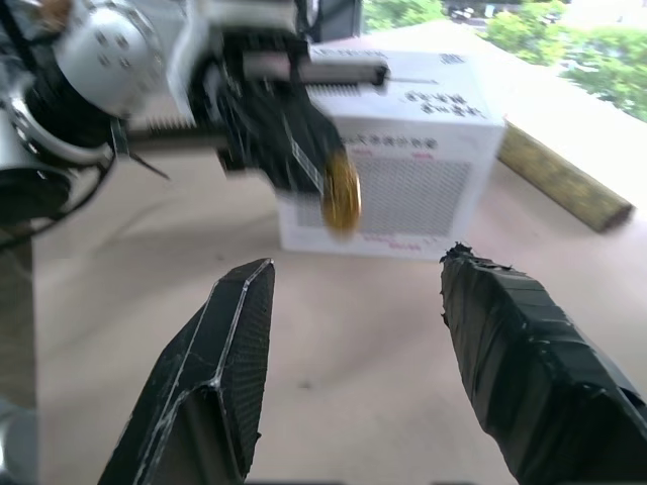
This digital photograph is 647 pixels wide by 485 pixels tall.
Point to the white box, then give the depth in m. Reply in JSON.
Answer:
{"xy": [425, 152], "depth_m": 0.345}

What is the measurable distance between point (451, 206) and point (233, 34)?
10.24 inches

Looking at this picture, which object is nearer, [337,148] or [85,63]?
[337,148]

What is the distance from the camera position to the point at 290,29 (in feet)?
0.654

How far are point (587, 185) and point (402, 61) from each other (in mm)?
253

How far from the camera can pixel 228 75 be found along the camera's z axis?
0.598 feet

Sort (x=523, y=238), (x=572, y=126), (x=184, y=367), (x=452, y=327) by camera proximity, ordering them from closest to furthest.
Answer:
(x=184, y=367)
(x=452, y=327)
(x=523, y=238)
(x=572, y=126)

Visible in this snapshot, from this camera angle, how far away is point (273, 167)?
158 millimetres

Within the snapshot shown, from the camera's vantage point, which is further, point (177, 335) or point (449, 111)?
point (449, 111)

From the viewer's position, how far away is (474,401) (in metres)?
0.082

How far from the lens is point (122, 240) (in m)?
0.401

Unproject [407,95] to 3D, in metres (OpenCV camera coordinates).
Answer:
(0.080, -0.125, 0.348)

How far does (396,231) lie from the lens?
15.76 inches

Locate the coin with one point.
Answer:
(342, 192)

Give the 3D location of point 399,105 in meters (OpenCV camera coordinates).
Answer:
(0.071, -0.113, 0.340)

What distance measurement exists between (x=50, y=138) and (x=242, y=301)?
0.864ft

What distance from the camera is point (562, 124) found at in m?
0.560

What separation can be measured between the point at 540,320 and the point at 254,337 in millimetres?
52

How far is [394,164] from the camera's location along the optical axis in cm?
35.5
